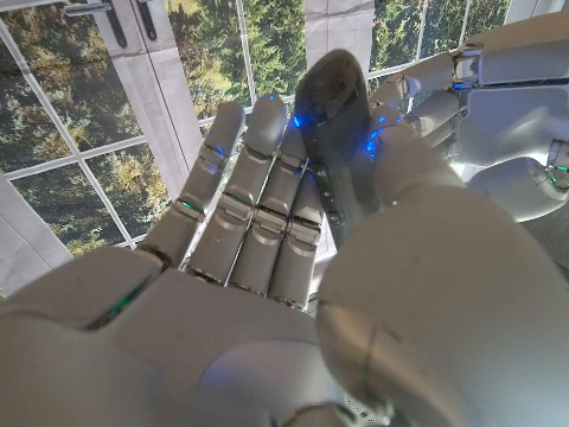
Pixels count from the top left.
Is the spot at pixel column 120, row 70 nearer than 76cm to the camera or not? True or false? True
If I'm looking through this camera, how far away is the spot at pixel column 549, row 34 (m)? 0.16
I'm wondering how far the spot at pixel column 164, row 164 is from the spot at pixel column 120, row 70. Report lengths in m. 0.16
